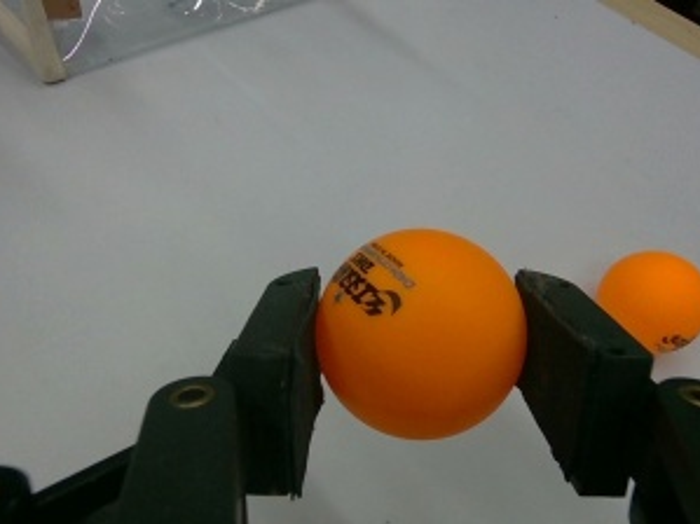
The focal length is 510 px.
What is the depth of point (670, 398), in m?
0.064
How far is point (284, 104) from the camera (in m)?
0.266
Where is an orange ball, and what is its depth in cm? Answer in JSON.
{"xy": [420, 321], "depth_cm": 6.9}
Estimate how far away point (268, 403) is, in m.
0.068
